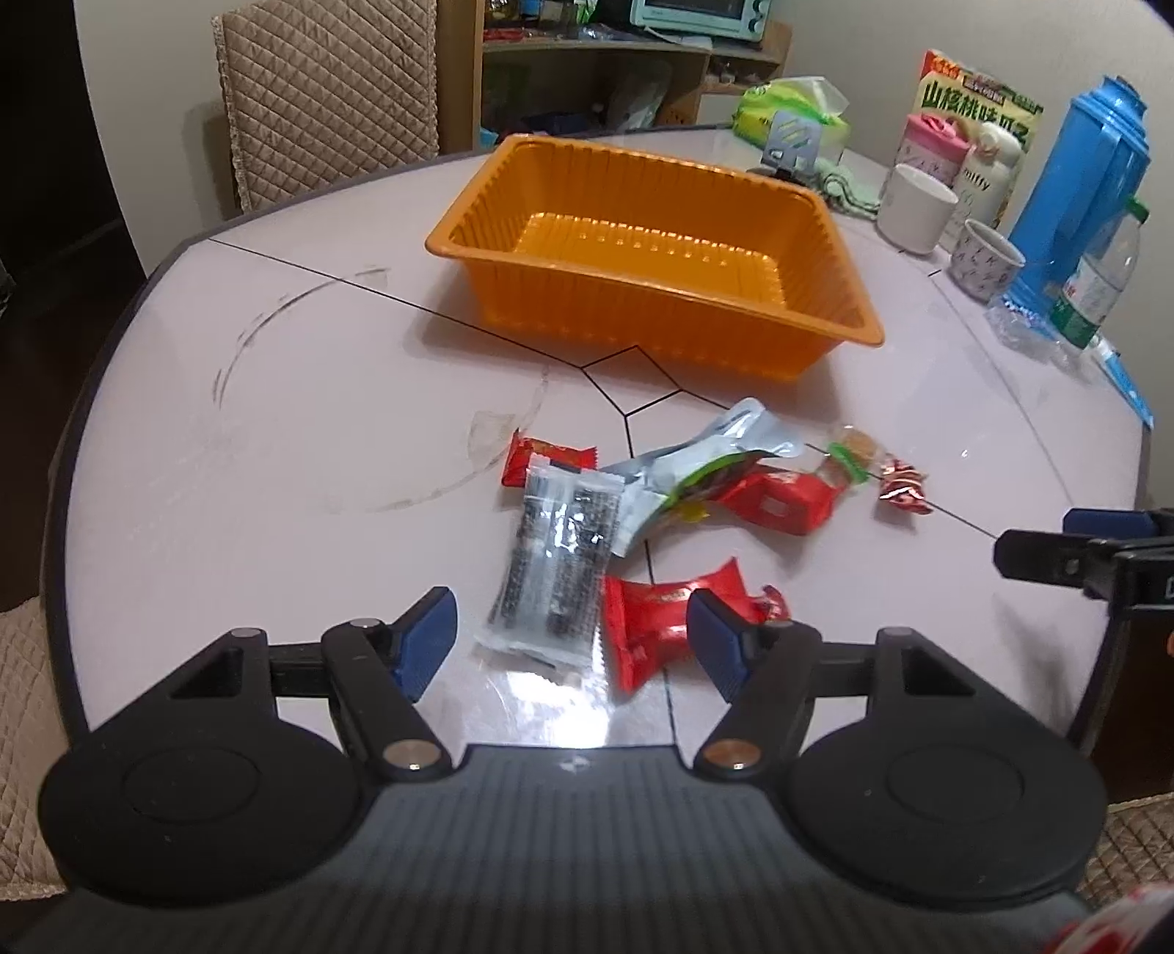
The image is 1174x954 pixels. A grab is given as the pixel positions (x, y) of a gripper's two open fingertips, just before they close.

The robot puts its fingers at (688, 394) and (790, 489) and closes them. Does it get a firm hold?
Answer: No

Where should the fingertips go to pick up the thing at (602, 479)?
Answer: [[629, 454], [674, 569]]

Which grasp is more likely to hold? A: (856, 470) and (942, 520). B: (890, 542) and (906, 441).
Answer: B

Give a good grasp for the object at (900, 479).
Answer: [[891, 522], [906, 458]]

